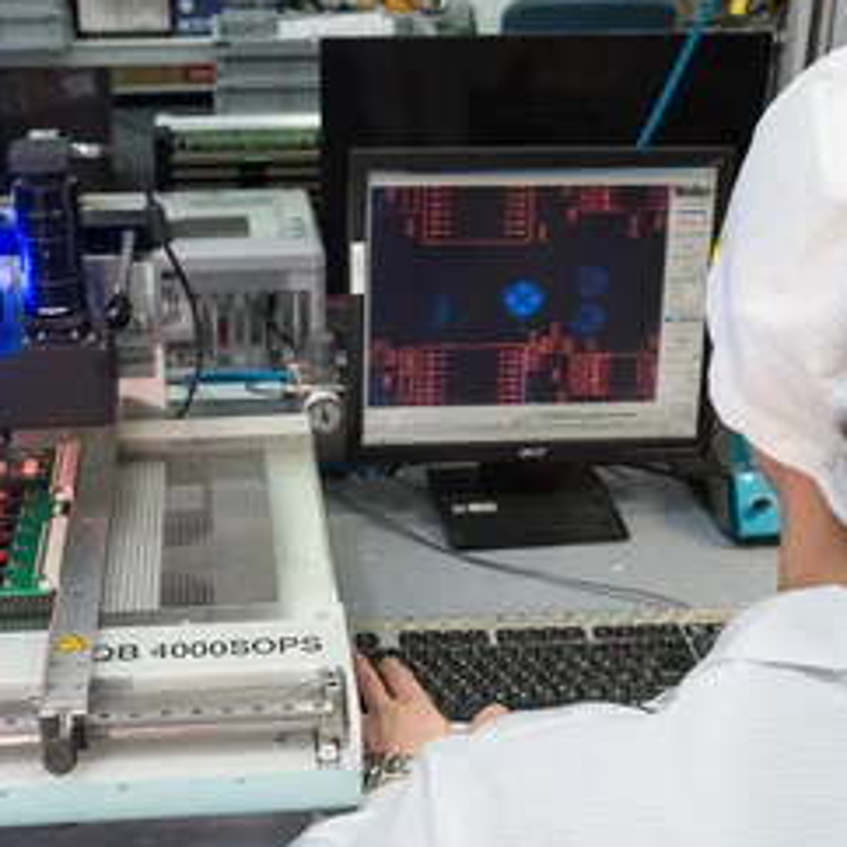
Is the keyboard at (547, 656) further back in the scene than point (495, 558)? Yes or no?
No
Is point (673, 806) further back in the scene than the computer monitor at (526, 99)? Yes or no?
No
Is point (148, 771) further back in the scene than point (498, 565)? Yes or no?
No
Judging from the image, how far is point (495, 558) from the keyboard at (547, 656), in centimeters?
Close to 20 centimeters.
Distance from the computer monitor at (526, 99) to point (673, 806), in centimeters?
~102 centimeters
